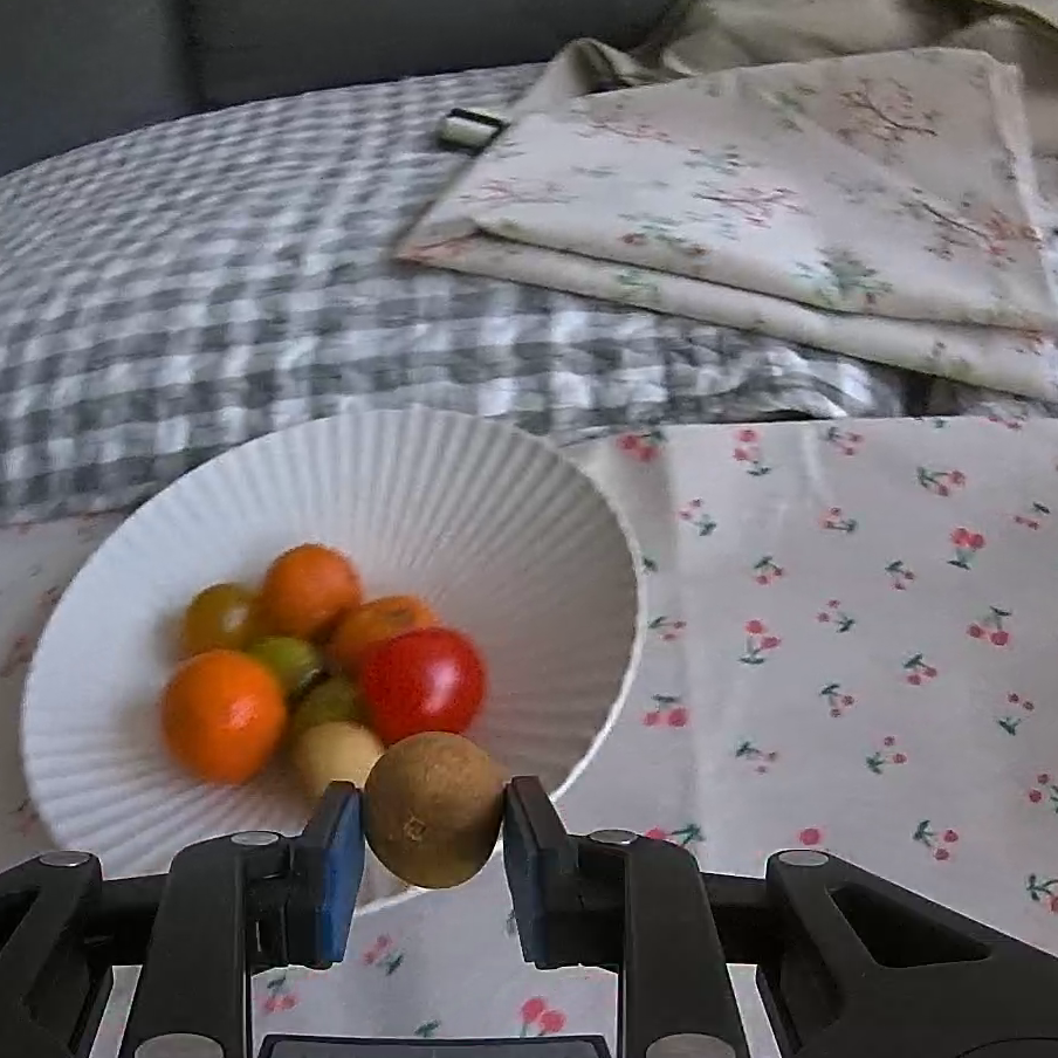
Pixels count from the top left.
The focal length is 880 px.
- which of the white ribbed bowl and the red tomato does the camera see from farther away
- The white ribbed bowl
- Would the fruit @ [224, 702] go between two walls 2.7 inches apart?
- Yes
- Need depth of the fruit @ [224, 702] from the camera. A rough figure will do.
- 10 inches
